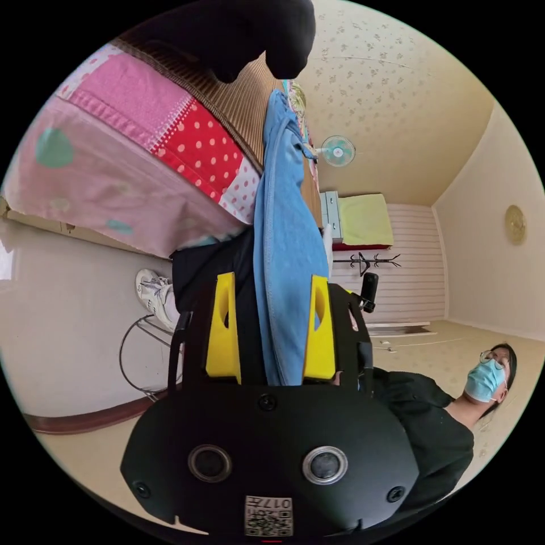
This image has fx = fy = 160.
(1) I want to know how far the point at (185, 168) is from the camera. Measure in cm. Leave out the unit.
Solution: 14.5
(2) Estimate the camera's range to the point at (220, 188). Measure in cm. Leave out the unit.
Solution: 20.9
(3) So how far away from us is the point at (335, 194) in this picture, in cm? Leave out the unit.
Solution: 263.4
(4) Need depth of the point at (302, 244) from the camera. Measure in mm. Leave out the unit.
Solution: 305
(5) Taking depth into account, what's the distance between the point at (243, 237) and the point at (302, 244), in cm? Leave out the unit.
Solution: 12.1
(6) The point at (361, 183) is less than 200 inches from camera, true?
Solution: Yes.
